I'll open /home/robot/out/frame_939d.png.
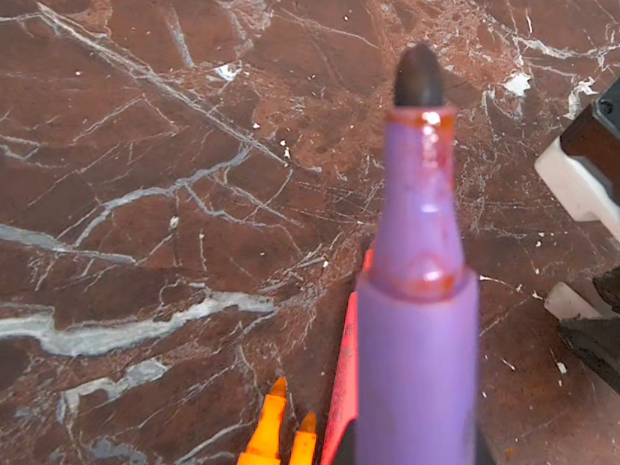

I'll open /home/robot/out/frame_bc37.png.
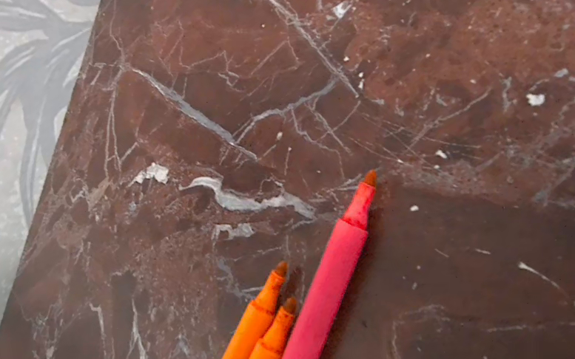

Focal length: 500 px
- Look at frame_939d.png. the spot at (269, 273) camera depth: 0.24 m.
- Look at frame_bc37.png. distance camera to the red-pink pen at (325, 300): 0.24 m.
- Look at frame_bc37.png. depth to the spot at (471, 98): 0.23 m.
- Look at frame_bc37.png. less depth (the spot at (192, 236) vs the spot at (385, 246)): The spot at (385, 246).
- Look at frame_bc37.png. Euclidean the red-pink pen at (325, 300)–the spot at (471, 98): 0.11 m.
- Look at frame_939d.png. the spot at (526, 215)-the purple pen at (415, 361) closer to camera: The purple pen at (415, 361).
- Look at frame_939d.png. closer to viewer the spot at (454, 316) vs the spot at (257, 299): The spot at (454, 316).
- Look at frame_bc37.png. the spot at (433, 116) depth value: 0.24 m.
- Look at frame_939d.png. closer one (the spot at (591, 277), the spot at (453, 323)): The spot at (453, 323).
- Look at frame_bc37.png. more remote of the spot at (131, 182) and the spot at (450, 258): The spot at (131, 182).
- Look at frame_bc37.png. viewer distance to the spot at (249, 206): 0.31 m.
